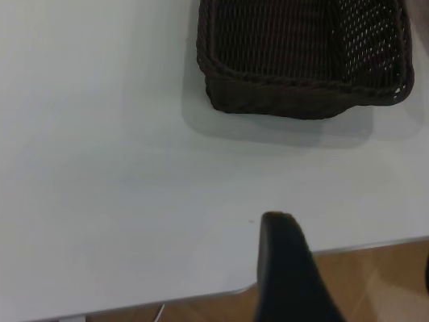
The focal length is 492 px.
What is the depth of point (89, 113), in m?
0.527
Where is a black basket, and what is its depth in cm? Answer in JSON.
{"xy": [300, 23], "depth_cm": 57.3}
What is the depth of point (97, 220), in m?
0.477
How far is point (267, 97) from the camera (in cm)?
46.9
